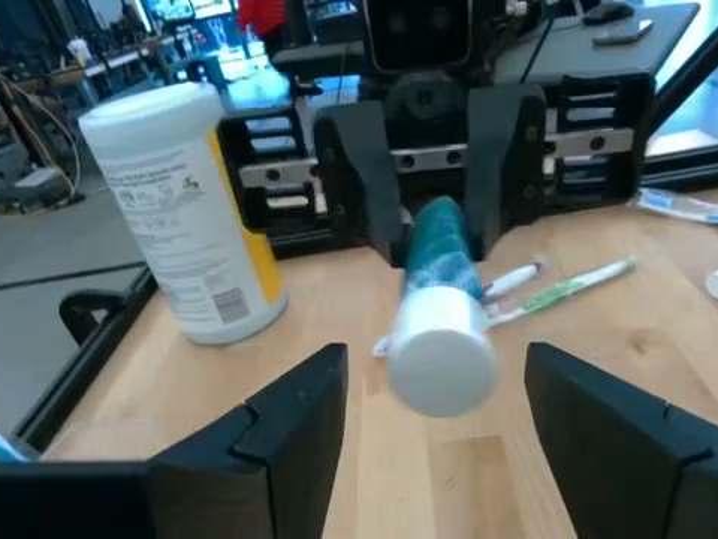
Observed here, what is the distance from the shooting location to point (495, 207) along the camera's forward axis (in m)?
0.158

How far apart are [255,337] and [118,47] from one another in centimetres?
481.0

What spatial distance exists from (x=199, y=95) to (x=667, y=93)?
1.459 feet

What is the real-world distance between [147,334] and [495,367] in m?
0.473

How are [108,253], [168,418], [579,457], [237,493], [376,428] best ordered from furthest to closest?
[108,253] > [168,418] > [376,428] > [579,457] > [237,493]

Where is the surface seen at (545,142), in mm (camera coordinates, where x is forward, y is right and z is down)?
(201, 79, -54)

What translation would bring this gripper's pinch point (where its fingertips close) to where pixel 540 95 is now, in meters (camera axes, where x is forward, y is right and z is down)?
(0.069, 0.051, -0.086)

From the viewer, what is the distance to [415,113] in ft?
0.685

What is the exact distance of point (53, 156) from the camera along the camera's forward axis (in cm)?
390.5

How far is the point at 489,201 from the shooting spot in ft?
0.497

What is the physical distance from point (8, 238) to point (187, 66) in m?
2.562

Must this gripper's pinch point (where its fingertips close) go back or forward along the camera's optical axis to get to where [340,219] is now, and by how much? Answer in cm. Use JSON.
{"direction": "forward", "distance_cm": 10.3}

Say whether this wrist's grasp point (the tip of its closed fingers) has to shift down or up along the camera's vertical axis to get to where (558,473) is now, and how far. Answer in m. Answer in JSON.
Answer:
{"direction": "down", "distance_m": 0.018}

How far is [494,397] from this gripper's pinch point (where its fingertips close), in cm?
24.9

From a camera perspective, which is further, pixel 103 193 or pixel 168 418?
pixel 103 193

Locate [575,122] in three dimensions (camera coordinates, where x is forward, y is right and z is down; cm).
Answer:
(20.3, 9.3, -6.4)

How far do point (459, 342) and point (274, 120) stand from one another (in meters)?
0.160

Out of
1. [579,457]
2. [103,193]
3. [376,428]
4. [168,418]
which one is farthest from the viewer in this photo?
[103,193]

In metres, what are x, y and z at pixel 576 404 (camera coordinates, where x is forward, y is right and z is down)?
(0.080, 0.037, 0.023)

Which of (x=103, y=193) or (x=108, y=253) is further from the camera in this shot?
(x=103, y=193)

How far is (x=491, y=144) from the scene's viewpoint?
6.75 inches

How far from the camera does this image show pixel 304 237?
569mm

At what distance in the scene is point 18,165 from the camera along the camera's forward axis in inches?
156.33

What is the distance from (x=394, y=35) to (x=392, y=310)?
27.6cm

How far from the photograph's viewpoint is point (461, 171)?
0.699ft

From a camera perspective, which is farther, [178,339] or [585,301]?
[178,339]

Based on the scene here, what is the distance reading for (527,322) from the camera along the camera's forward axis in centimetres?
39.1
